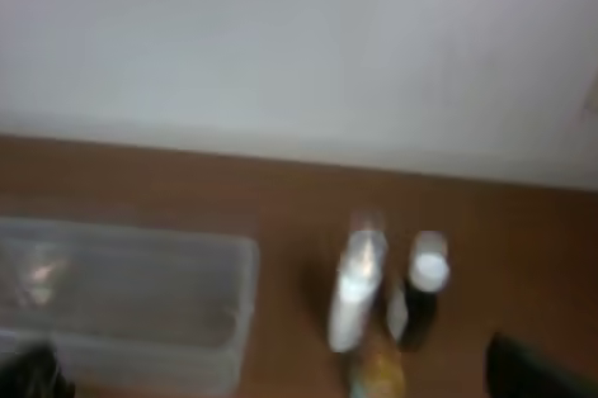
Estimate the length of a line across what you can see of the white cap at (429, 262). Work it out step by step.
True span ≈ 3.0 cm
Endpoints: (411, 262), (446, 262)
Span in the image = 446 - 411 = 35 px
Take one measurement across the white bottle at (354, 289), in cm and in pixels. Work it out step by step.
True span ≈ 3.8 cm
Endpoints: (336, 286), (375, 294)
Span in the image = √((375 - 336)² + (294 - 286)²) = 40 px
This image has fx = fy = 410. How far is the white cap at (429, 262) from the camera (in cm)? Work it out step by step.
Depth = focal length · true span / span in the image = 410 · 3.0 / 35 = 35.1 cm
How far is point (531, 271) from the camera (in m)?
0.498
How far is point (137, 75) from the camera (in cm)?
65.6
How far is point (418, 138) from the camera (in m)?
0.646
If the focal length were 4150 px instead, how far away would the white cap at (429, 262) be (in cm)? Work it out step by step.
Depth = focal length · true span / span in the image = 4150 · 3.0 / 35 = 355.7 cm
